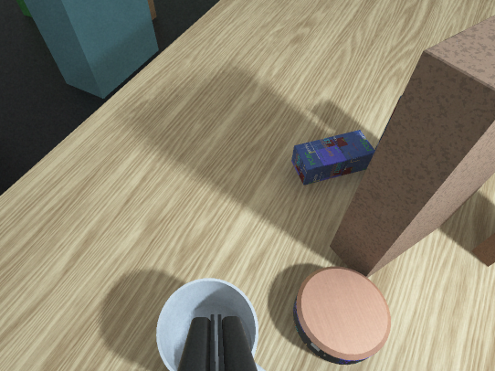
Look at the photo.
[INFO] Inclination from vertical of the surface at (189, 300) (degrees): 2°
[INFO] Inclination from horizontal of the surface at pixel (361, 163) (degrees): 90°
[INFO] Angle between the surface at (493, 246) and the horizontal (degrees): 90°
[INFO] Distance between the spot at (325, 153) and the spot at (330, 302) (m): 0.188m
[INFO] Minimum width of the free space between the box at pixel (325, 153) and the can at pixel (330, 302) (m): 0.122m
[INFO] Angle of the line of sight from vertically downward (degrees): 35°
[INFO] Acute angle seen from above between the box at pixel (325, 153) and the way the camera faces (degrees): 72°
